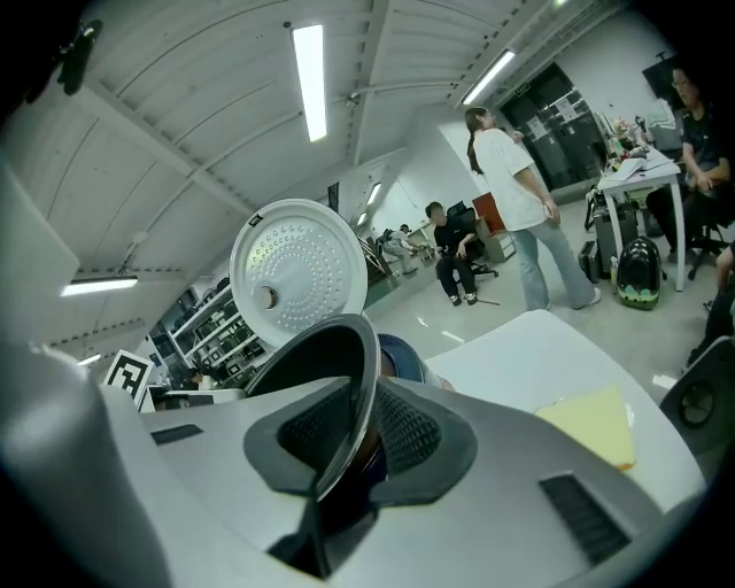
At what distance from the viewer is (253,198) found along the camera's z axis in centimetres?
233.3

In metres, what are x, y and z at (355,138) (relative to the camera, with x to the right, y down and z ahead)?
(-0.105, -2.317, 2.146)

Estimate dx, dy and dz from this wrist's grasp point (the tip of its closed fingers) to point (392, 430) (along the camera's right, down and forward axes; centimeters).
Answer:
(2.4, 2.4, -2.6)

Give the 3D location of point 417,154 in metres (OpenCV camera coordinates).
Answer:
(1.071, -2.645, 2.787)

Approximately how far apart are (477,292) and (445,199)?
6.868 ft

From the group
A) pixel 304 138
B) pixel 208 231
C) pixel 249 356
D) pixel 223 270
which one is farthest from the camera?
pixel 223 270

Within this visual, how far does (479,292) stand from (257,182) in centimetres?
339.7

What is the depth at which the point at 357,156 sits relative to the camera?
8.334ft

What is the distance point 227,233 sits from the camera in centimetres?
258.3

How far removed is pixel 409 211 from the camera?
416.2cm

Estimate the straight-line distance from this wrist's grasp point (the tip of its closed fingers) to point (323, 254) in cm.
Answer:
20.9

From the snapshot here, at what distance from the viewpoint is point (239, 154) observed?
4.709 ft

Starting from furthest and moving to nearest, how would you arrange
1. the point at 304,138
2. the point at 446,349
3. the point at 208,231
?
the point at 208,231, the point at 304,138, the point at 446,349

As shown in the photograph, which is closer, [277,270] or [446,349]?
[277,270]

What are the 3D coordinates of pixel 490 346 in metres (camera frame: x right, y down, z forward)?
(0.293, 0.127, 0.334)

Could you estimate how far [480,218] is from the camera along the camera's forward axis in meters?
2.36

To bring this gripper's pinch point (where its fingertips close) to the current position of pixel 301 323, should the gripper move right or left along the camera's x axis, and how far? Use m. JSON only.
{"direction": "left", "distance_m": 0.102}

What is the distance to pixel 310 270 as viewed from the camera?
282 millimetres

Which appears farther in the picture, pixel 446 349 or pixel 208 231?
pixel 208 231

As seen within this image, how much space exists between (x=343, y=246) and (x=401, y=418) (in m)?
0.23

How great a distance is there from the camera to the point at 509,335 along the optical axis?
1.045 feet

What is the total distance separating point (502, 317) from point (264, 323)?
1.80 m

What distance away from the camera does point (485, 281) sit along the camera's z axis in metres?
2.01

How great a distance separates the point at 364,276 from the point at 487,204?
305.8 cm

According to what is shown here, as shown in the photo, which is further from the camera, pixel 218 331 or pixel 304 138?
pixel 218 331

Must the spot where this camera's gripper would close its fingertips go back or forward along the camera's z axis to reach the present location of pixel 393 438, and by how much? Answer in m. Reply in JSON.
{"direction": "back", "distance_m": 0.028}

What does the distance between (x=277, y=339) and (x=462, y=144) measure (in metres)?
3.54
